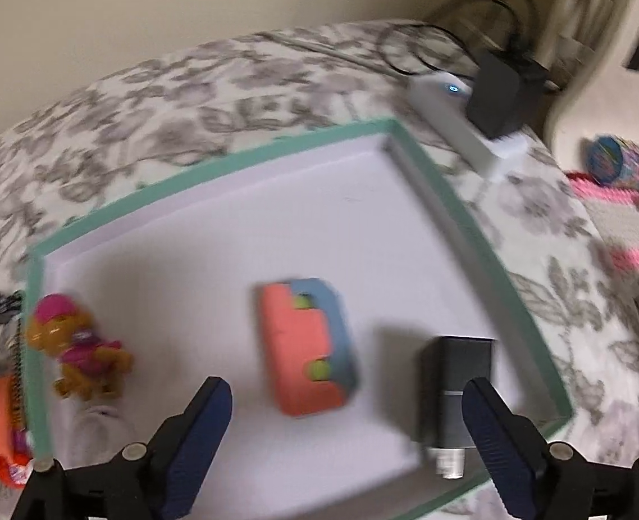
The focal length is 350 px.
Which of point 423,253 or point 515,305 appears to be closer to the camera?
point 515,305

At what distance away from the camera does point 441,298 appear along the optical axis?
0.196m

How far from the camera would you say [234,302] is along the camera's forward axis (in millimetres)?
199

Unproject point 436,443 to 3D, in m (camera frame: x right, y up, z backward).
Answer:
(0.049, -0.078, -0.127)

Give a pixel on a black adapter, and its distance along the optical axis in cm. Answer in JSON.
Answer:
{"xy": [498, 95], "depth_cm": 19.9}

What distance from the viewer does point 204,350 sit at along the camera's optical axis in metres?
0.185

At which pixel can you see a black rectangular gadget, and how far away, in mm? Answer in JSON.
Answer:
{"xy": [450, 393], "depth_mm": 132}

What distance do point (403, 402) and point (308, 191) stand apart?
0.495 feet

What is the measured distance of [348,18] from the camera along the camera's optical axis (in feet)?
1.383

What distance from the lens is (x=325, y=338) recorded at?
6.52 inches

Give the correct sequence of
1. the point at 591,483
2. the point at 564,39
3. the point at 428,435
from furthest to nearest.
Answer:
1. the point at 564,39
2. the point at 428,435
3. the point at 591,483

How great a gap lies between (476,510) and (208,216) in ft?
0.817

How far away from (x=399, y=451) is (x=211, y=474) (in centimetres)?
10.1

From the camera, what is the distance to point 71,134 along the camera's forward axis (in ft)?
1.006

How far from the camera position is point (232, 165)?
22.5 cm

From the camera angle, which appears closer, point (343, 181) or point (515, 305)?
point (515, 305)

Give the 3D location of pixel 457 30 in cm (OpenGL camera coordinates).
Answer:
(21.1, 37.9, -43.5)

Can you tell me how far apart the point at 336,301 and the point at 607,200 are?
0.310 meters

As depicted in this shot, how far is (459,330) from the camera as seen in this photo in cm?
18.6
